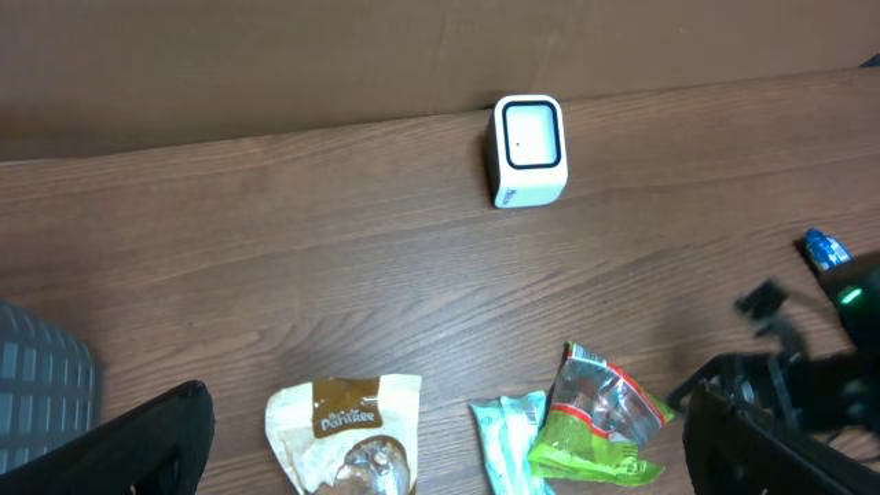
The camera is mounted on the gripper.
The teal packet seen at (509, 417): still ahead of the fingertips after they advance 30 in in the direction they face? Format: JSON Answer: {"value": false}
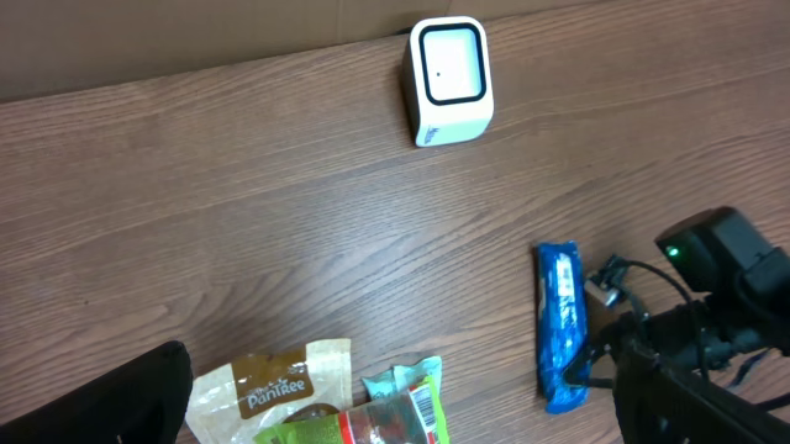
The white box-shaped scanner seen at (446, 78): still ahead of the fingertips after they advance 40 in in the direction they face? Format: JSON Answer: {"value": false}
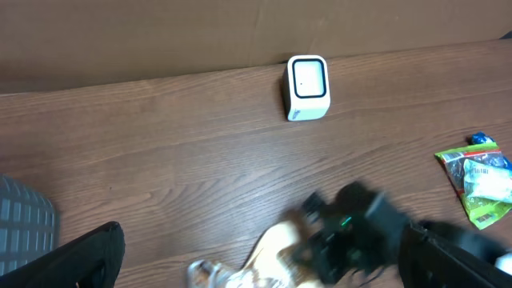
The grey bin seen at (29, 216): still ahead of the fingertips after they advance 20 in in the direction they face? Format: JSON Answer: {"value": false}
